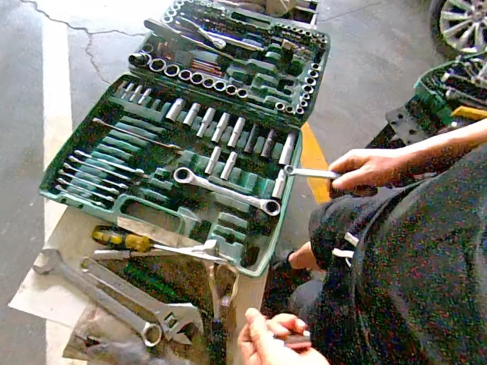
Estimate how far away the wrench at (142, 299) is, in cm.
47.4
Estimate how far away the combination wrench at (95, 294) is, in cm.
48.0
